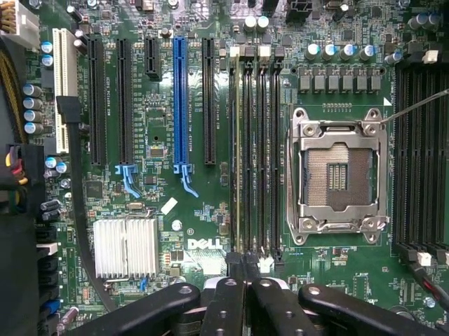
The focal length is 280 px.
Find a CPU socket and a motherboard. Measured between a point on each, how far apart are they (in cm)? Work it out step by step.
CPU socket: at (335, 169), depth ≈ 20.6 cm
Motherboard: at (236, 133), depth ≈ 20.4 cm
Offset across the image ≈ 7.9 cm
Depth offset = 20.6 - 20.4 = 0.2 cm
Total distance = √(offset across the image² + depth offset²) = √(7.9² + 0.2²) = 7.9 cm
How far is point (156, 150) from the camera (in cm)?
20.6
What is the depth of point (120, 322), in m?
0.081
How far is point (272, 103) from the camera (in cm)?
20.3
